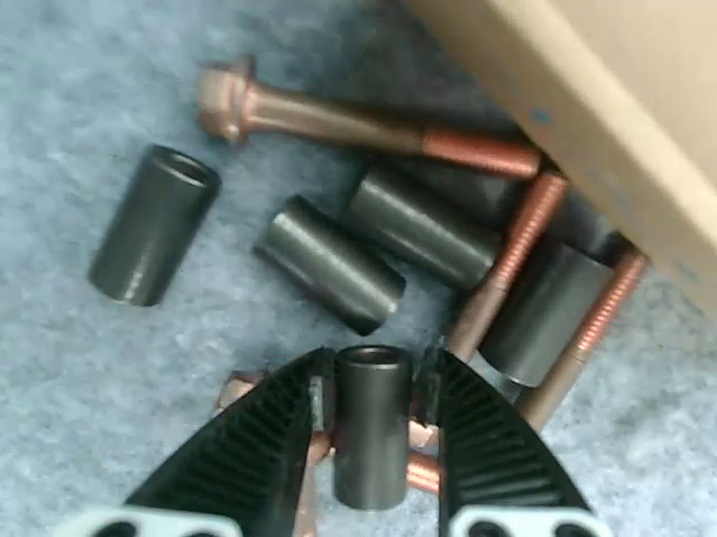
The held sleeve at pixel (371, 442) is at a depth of 11.1 cm.
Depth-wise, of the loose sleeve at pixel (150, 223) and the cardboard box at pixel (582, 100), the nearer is the cardboard box.
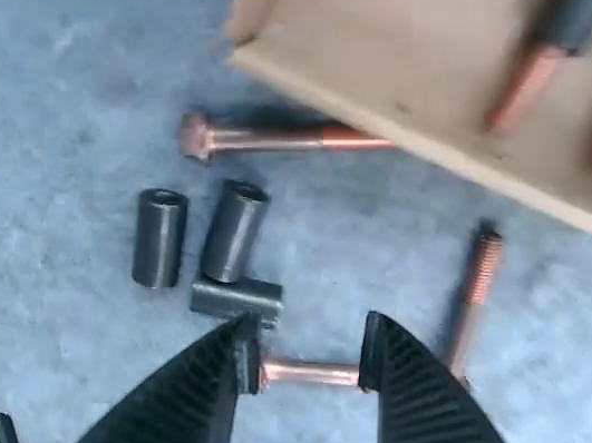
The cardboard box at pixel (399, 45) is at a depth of 16.9 cm.
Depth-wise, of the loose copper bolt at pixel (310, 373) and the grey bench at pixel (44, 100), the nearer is the grey bench.
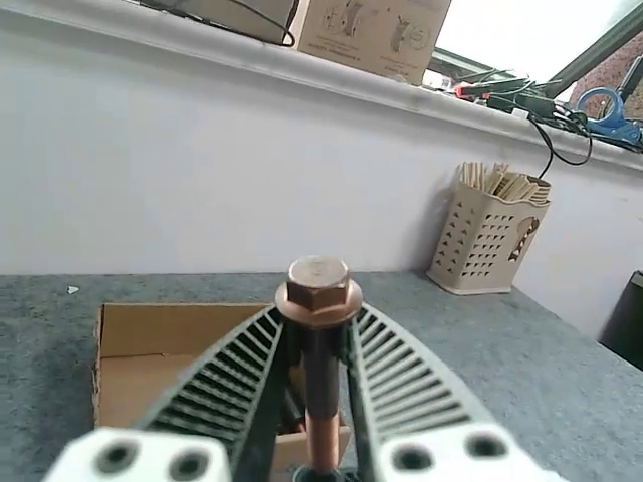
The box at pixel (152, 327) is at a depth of 39.5 cm.
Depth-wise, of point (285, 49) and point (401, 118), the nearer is point (285, 49).
